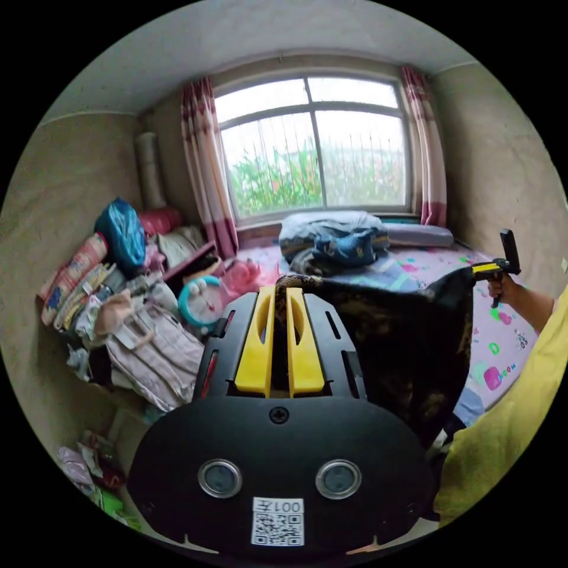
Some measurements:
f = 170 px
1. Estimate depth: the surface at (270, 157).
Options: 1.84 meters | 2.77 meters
1.84 meters
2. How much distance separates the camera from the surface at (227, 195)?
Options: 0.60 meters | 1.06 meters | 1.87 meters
1.87 meters
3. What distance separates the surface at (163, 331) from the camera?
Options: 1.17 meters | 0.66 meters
0.66 meters
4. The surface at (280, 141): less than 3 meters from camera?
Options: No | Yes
Yes
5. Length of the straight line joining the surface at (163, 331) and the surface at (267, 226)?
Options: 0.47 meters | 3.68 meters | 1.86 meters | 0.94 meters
1.86 meters
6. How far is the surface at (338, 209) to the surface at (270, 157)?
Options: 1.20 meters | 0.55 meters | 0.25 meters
1.20 meters
